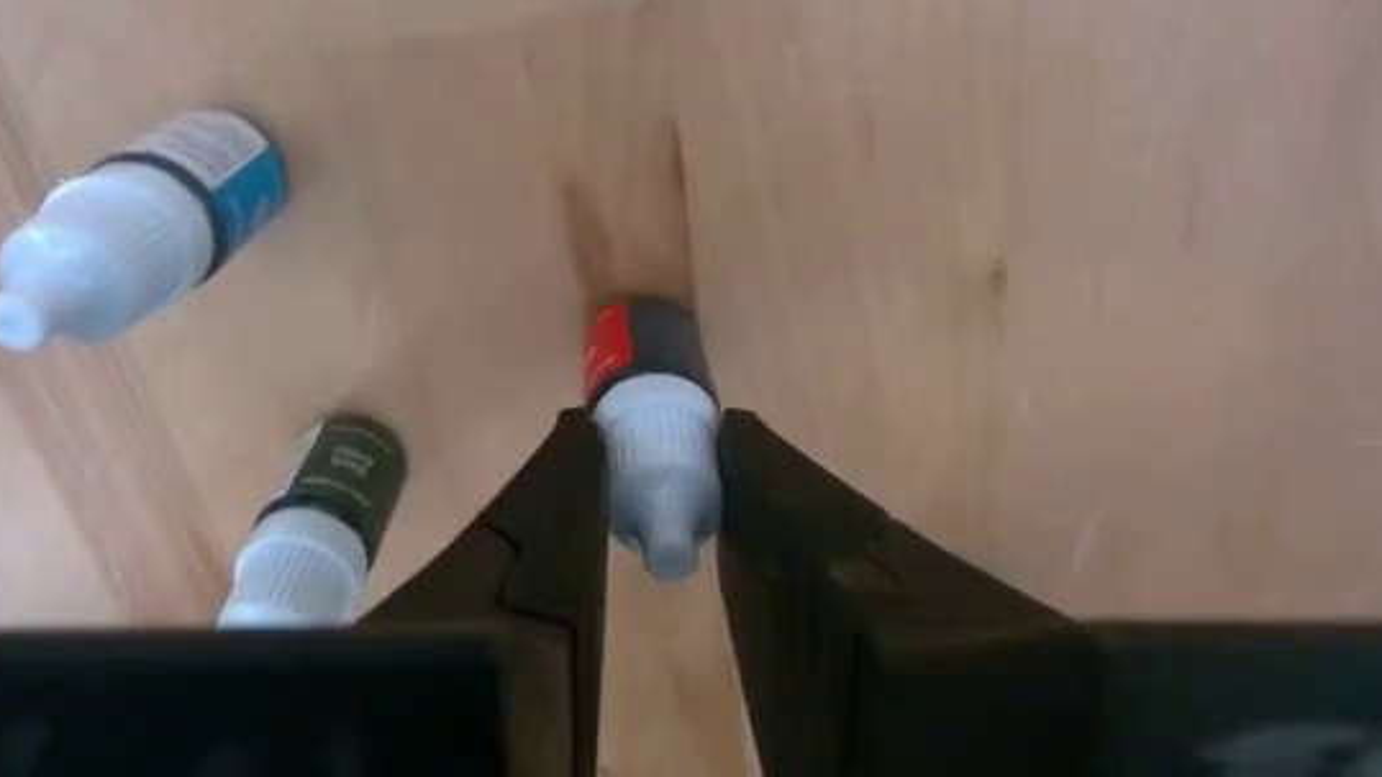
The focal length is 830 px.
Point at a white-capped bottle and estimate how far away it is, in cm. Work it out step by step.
Pixel: (132, 234)
Edges: (90, 173), (170, 301)
Span in pixels = √((170 − 90)² + (301 − 173)²) = 151 px
Actual span ≈ 1.7 cm
Depth = focal length × actual span / span in pixels = 830 × 1.7 / 151 = 9.3 cm
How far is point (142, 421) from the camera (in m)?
0.142
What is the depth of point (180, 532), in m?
0.153
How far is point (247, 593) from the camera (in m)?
0.113
